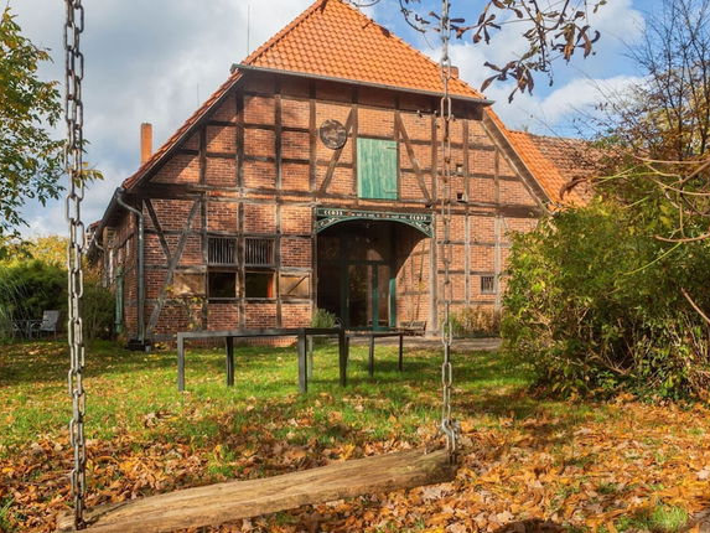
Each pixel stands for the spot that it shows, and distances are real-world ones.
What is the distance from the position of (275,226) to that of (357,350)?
432 cm

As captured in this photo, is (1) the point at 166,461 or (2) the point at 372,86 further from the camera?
(2) the point at 372,86

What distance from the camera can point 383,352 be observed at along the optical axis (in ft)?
42.6

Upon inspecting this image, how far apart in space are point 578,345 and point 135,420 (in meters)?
4.38

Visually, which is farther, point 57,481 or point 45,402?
point 45,402

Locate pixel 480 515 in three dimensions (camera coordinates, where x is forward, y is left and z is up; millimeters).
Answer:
(3805, -705, -1399)

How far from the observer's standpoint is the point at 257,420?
6154 millimetres

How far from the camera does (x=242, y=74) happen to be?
1586 cm

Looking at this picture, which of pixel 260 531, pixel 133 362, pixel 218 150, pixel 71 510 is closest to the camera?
pixel 71 510

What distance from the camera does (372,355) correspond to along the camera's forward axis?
895 cm

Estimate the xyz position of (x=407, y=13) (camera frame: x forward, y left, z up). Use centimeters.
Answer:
(487, -38, 183)

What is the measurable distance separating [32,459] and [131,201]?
1105cm

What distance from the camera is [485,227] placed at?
1832cm

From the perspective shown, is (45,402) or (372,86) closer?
(45,402)

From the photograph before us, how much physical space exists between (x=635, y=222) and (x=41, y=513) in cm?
535

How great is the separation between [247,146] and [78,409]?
14076 millimetres

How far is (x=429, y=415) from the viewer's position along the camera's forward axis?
246 inches

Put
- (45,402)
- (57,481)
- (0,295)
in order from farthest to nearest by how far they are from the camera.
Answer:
(0,295)
(45,402)
(57,481)

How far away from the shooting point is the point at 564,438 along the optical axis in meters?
5.32

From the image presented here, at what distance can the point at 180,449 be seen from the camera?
5.23 meters

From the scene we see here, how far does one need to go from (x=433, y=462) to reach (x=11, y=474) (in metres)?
3.29

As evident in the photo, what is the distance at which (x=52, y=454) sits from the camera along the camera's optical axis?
518cm

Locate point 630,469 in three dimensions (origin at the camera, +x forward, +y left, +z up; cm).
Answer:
(440, -179, -132)
